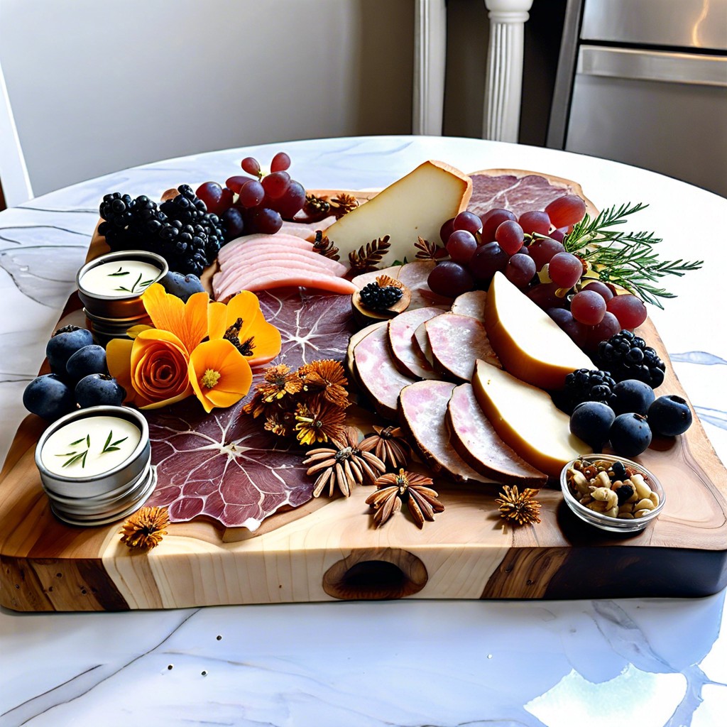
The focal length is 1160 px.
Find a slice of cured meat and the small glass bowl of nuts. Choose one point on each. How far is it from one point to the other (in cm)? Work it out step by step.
Slice of cured meat: at (518, 191), depth ≈ 81.3 cm
Small glass bowl of nuts: at (611, 493), depth ≈ 55.5 cm
Gap across the image ≈ 18.3 cm
Depth gap = 81.3 − 55.5 = 25.8 cm
Total distance = √(gap across the image² + depth gap²) = √(18.3² + 25.8²) = 31.6 cm
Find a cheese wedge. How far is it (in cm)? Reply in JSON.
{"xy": [405, 212], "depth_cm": 76.1}
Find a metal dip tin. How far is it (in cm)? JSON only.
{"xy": [96, 464], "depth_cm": 56.0}
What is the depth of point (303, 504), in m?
0.578
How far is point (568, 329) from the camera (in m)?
0.659
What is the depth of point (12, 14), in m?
1.065
